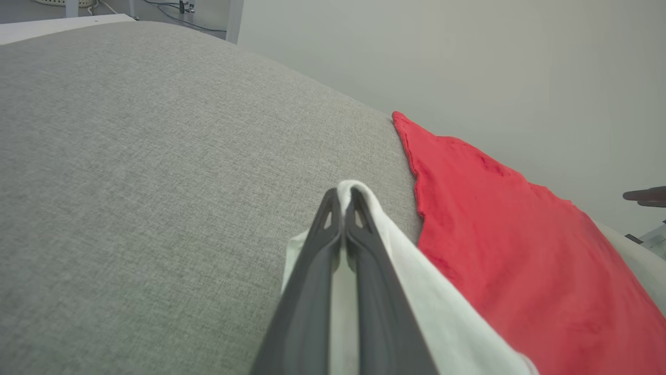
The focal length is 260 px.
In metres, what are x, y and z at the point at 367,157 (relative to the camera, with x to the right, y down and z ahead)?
(0.033, -0.020, 0.243)

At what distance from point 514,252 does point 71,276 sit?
0.999 ft

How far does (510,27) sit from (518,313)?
1.615 ft

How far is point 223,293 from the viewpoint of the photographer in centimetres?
12.3

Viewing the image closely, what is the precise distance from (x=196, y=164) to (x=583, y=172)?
78.7 cm

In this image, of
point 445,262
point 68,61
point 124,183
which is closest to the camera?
point 124,183

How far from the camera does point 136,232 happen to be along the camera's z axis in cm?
12.7

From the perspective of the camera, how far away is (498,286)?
18.5 centimetres

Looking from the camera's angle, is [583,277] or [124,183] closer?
[124,183]

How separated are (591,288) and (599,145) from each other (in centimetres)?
47.2

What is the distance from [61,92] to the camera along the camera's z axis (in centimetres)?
17.2

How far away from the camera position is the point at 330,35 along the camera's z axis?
0.527 m

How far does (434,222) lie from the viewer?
0.649 feet

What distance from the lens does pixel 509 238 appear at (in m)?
0.237

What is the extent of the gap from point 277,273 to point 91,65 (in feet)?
0.779

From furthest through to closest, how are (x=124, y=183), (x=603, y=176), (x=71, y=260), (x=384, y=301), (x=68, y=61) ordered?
(x=603, y=176) → (x=68, y=61) → (x=124, y=183) → (x=71, y=260) → (x=384, y=301)

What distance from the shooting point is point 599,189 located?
0.586m

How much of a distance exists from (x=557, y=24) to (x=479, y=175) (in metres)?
0.356

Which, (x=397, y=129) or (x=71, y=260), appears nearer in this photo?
(x=71, y=260)

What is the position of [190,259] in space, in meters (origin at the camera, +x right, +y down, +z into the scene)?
(-0.072, 0.041, 0.128)

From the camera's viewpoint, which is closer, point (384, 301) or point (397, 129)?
point (384, 301)

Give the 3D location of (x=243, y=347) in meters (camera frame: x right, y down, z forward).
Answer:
(-0.040, 0.076, 0.112)

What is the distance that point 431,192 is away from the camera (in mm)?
230
